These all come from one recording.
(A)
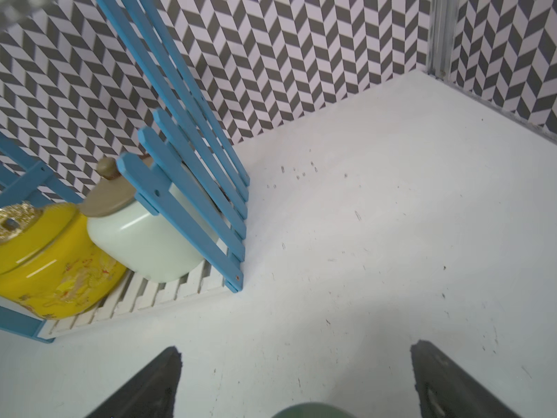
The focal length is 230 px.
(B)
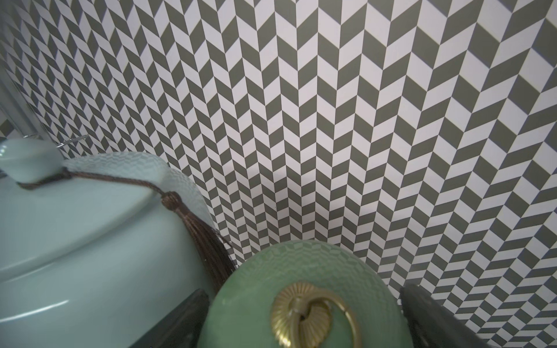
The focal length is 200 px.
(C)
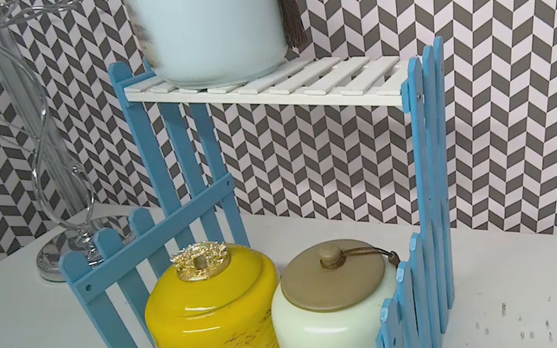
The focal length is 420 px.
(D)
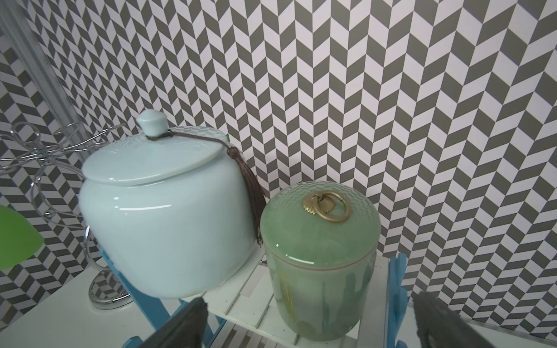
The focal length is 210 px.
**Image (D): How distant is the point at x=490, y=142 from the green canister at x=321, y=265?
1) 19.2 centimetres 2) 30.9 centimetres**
2

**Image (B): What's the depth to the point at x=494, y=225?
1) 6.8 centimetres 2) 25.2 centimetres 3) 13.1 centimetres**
2

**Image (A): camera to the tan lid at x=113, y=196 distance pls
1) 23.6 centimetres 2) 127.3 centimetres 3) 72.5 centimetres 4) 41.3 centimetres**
1

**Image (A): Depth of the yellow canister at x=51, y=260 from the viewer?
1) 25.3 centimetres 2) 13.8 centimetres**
1

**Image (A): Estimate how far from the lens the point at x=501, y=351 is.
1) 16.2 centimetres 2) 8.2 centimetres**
1

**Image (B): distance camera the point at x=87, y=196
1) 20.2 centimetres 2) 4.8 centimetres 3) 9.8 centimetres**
3

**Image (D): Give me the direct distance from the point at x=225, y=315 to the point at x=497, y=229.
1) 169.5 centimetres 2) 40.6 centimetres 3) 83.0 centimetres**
2

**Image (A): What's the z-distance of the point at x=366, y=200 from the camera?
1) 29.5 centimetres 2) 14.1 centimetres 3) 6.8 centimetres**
1

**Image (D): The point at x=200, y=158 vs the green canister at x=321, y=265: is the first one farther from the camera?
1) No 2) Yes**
2

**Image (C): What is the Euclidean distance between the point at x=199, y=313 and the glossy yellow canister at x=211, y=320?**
1.2 centimetres.

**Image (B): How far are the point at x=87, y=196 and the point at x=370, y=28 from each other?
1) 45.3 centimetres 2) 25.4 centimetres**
2

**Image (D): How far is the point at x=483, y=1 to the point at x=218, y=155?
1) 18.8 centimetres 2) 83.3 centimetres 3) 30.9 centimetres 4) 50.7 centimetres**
3

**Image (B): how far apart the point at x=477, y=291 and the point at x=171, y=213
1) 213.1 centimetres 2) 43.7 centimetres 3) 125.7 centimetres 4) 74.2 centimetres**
2

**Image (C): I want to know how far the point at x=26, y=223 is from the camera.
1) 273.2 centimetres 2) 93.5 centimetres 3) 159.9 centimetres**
2

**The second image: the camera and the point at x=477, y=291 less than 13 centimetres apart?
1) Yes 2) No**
2

